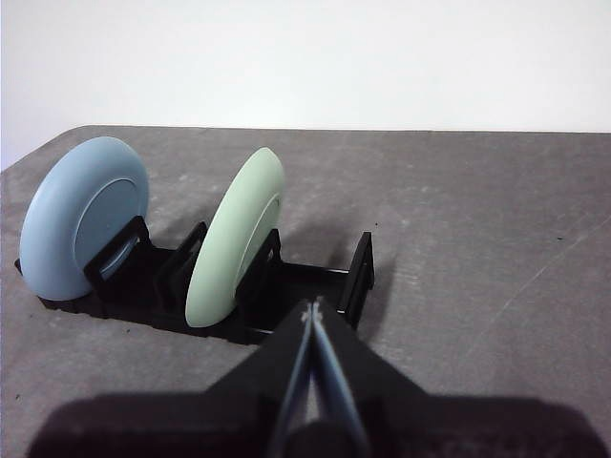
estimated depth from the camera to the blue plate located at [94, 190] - 45.0 cm
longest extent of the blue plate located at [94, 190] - 18.4 cm
